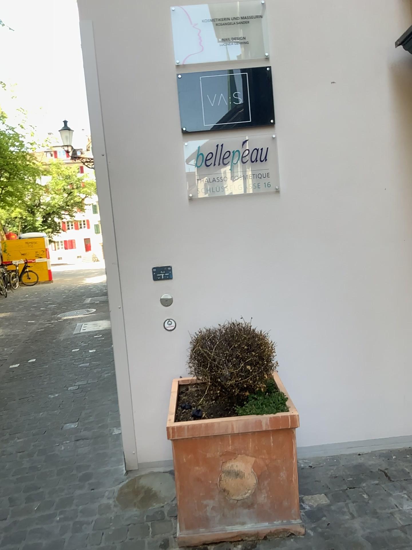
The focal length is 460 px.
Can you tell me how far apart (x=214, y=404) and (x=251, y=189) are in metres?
1.15

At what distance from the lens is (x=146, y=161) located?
2486 millimetres

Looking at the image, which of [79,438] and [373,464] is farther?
[79,438]

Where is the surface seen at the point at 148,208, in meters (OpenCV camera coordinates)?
(-0.32, -0.35, 2.51)

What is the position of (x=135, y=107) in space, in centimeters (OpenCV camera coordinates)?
(-39, -89, 247)

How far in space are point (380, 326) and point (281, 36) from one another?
1672mm

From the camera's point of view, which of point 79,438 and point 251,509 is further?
point 79,438

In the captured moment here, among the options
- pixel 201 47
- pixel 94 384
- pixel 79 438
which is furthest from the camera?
pixel 94 384

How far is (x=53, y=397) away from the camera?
12.9 feet

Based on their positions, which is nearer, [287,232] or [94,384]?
[287,232]

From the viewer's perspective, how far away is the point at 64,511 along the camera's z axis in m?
2.31

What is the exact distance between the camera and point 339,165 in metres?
2.51

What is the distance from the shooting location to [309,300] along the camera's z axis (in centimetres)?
256

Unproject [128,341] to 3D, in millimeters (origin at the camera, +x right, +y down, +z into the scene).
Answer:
(-433, 378, 2541)

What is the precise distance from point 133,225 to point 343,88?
4.47 ft

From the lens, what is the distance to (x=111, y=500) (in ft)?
7.72

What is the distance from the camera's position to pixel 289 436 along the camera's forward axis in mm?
1965

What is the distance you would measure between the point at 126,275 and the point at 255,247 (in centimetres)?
73

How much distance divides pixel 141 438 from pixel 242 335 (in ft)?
3.20

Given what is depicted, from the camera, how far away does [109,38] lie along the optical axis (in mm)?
2439

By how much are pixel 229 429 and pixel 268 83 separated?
1771 mm

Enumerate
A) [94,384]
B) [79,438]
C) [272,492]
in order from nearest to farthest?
[272,492] → [79,438] → [94,384]

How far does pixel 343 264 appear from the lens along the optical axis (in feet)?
8.37
